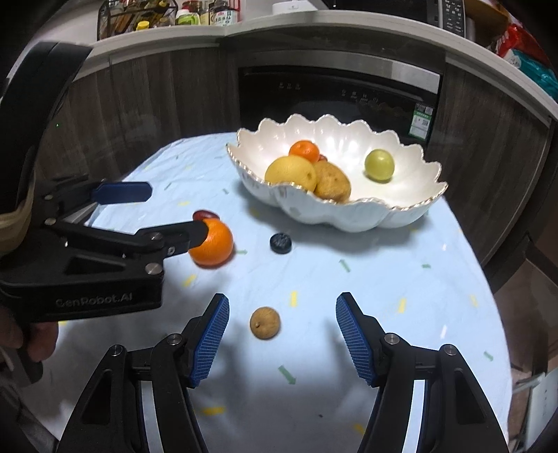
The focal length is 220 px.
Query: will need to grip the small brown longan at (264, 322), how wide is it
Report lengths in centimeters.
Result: 2.2 cm.
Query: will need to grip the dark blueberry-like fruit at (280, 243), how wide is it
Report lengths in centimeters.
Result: 2.1 cm.
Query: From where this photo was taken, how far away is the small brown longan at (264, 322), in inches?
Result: 5.5 in.
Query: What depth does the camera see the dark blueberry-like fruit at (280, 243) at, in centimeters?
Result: 20.4 cm.
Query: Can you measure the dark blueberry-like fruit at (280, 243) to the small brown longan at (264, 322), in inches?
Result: 3.3 in.
